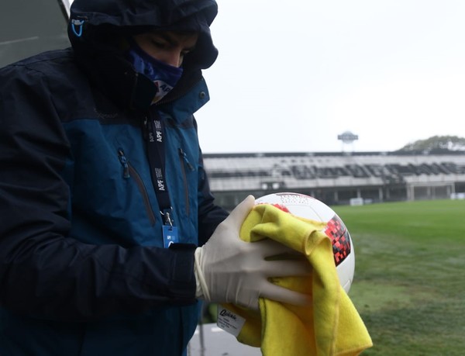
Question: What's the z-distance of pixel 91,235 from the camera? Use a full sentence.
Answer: From the viewpoint of this photo, pixel 91,235 is 1.20 metres away.

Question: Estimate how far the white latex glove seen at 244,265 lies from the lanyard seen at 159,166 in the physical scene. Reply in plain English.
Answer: Straight-line distance, the lanyard seen at 159,166 to the white latex glove seen at 244,265: 0.27 metres.

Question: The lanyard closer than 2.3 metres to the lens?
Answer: yes

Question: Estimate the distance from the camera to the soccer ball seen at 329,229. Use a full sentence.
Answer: Measured from the camera, the soccer ball seen at 329,229 is 1.31 metres away.

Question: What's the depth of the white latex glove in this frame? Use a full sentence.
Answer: In this image, the depth of the white latex glove is roughly 1.12 metres.

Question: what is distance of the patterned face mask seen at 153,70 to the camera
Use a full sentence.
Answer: The z-distance from the camera to the patterned face mask seen at 153,70 is 1.31 metres.

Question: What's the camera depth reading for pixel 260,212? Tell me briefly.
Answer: The camera's distance to pixel 260,212 comes out to 1.17 metres.

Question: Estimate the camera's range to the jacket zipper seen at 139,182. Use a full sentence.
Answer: The jacket zipper seen at 139,182 appears at a camera distance of 1.23 metres.

